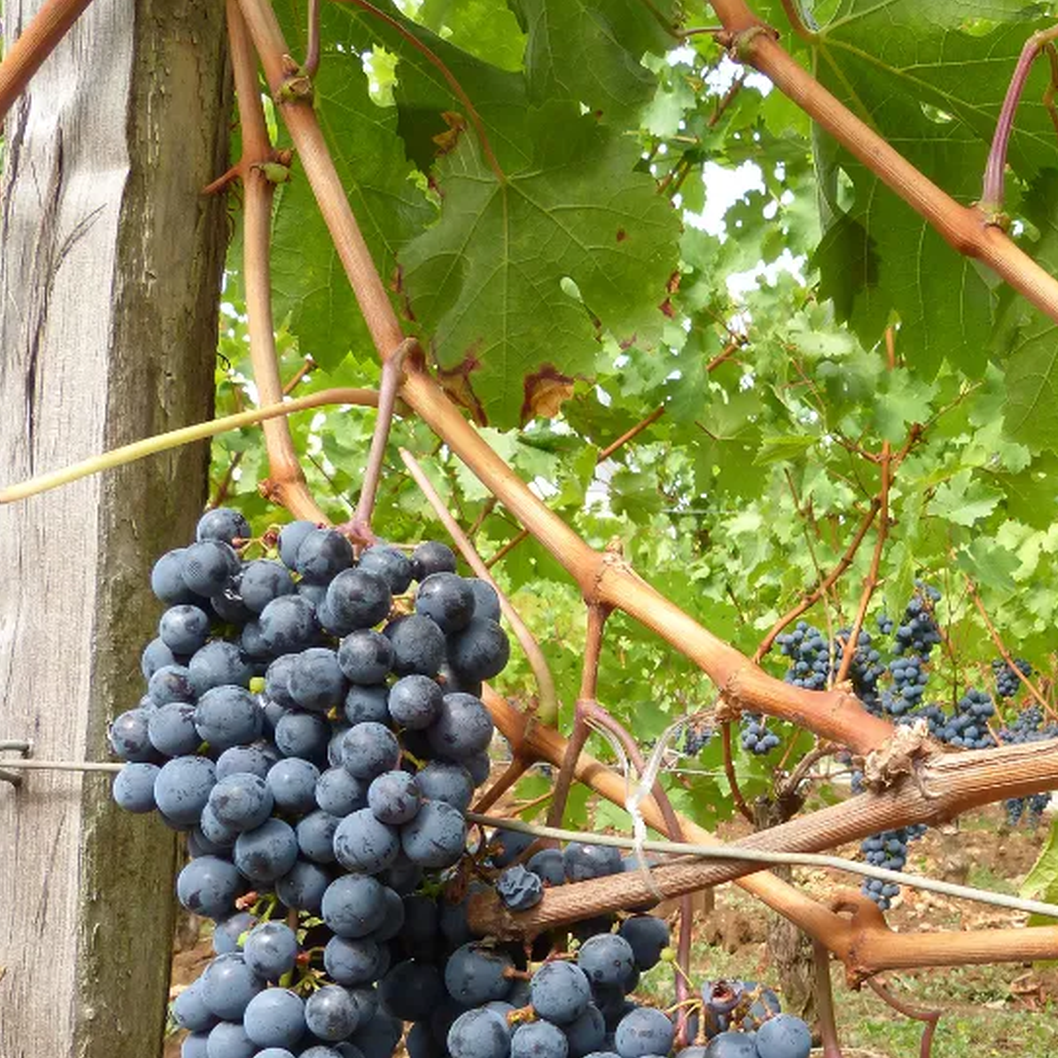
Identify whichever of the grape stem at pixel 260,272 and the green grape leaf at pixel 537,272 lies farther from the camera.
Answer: That would be the green grape leaf.
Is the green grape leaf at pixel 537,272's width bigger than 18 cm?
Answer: nope
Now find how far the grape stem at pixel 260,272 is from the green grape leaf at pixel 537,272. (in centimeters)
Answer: It comes to 12.2 cm.
